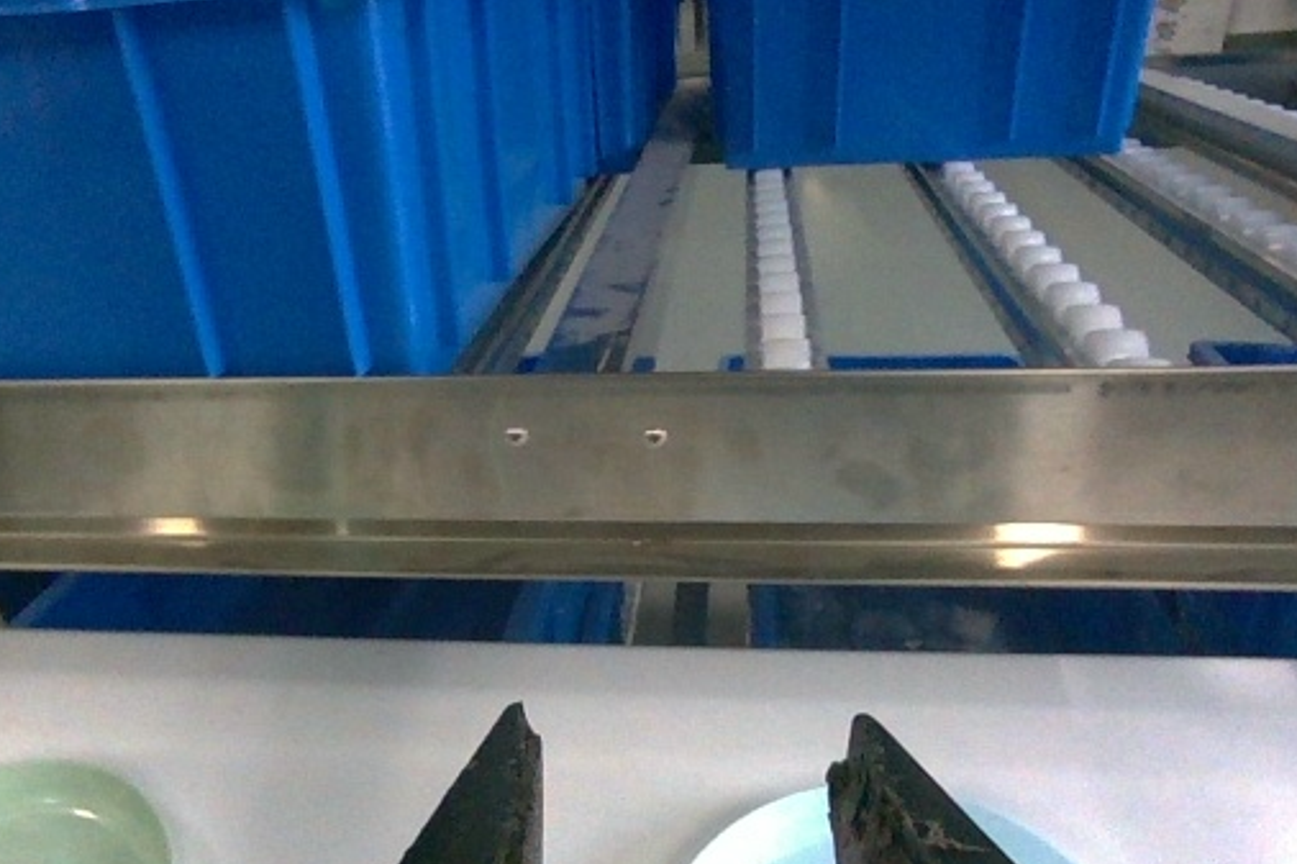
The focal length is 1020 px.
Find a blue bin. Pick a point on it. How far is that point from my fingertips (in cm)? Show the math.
Where the fingertips would meet: pixel (687, 739), depth ≈ 10.1 cm
Blue bin: pixel (980, 34), depth ≈ 76.7 cm
Forward = object depth − fingertip depth = 76.7 − 10.1 = 66.6 cm
Right of the fingertips ≈ 28.0 cm
Down from the fingertips ≈ -38.2 cm
Total distance = √(forward² + right² + down²) = √(66.6² + 28.0² + (-38.2)²) = 81.7 cm
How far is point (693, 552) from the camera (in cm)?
42.5
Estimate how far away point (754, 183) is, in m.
0.802
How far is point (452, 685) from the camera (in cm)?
51.9
